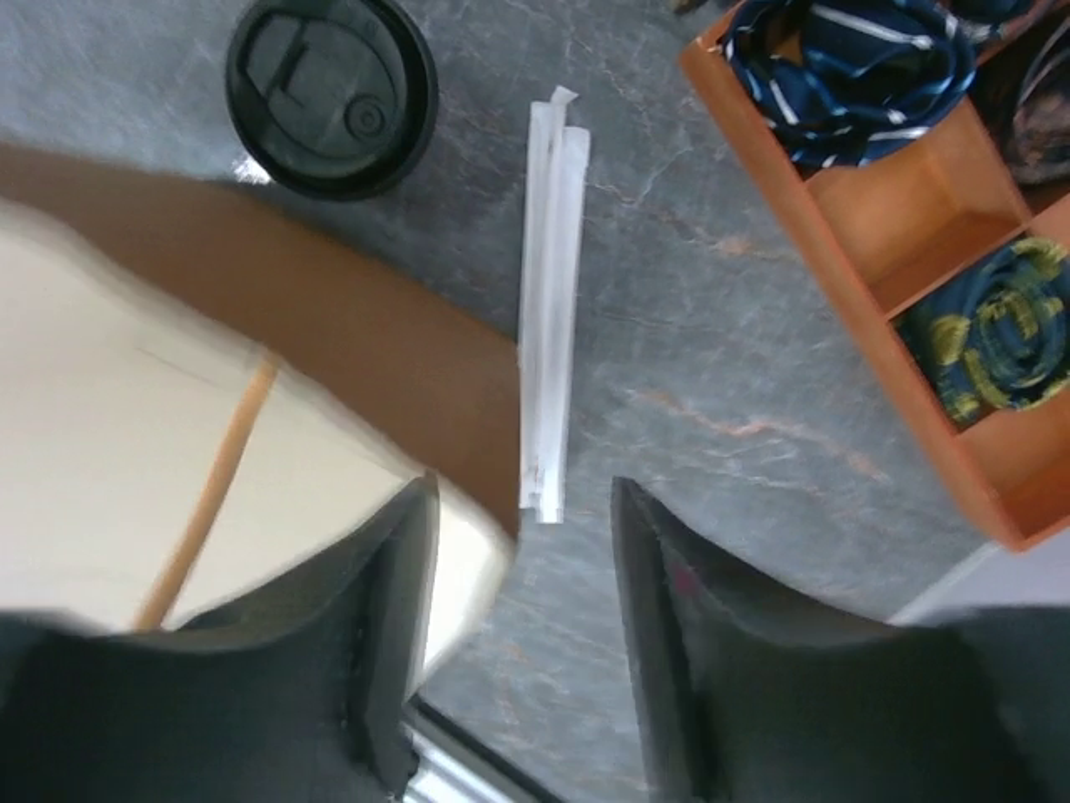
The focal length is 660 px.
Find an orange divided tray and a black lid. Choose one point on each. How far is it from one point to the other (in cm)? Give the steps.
Orange divided tray: pixel (886, 230), depth ≈ 37.3 cm
Black lid: pixel (331, 84), depth ≈ 26.2 cm
Difference in the image plane ≈ 28.6 cm
Depth difference = 37.3 − 26.2 = 11.1 cm
Straight-line distance = √(difference in the image plane² + depth difference²) = √(28.6² + 11.1²) = 30.7 cm
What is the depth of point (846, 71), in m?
0.297
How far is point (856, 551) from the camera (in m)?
0.437
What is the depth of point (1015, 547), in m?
0.384
